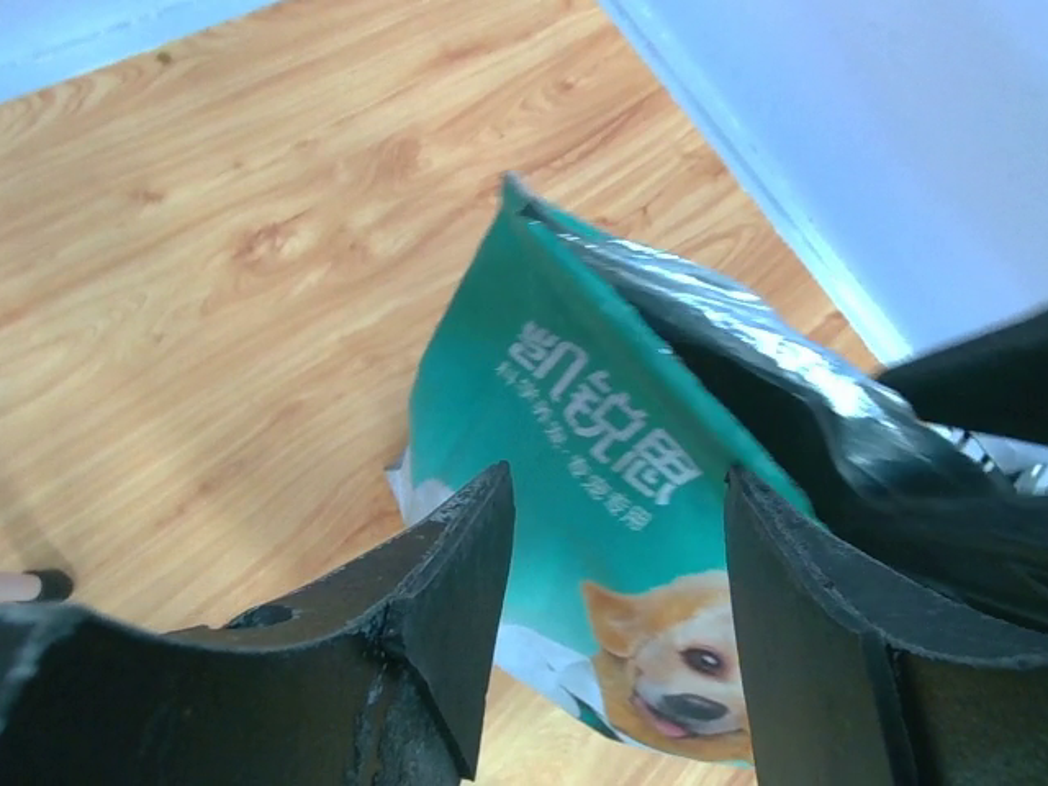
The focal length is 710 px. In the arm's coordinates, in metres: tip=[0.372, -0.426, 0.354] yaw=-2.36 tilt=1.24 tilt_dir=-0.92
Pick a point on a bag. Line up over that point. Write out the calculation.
Bag: pixel (619, 375)
Spot straight below the gripper: (426, 586)
Offset right in the image ≈ -0.001 m
Offset up in the image ≈ 0.021 m
Image right, in the arm's axes = (cos(yaw), sin(yaw)) = (cos(-2.36), sin(-2.36)) = (-0.710, -0.704)
Image up, in the arm's axes = (-sin(yaw), cos(yaw)) = (0.704, -0.710)
Move = offset right * image right + offset up * image up = -0.001 * (-0.710, -0.704) + 0.021 * (0.704, -0.710) = (0.015, -0.014) m
Target = tip + move = (0.372, -0.426) + (0.015, -0.014) = (0.387, -0.440) m
Distance to move = sqrt(0.015^2 + (-0.014)^2) = 0.021 m
Already lined up (within 0.02 m)? 0.021 >= 0.02, so no
